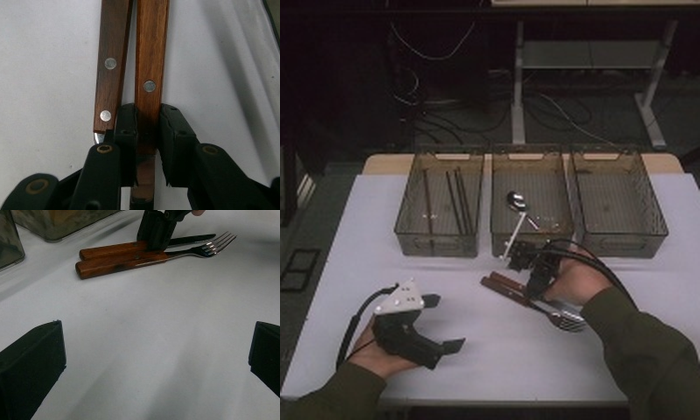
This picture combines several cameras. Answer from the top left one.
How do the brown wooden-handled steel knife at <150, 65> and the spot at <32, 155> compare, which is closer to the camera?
the brown wooden-handled steel knife at <150, 65>
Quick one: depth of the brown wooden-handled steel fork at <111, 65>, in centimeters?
9.1 cm
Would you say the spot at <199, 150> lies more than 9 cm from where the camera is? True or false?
false
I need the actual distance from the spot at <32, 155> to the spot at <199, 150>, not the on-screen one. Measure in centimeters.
9.1 cm
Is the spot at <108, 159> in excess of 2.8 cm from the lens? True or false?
true
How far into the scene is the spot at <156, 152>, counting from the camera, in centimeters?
8.9 cm
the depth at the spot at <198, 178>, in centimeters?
6.5 cm
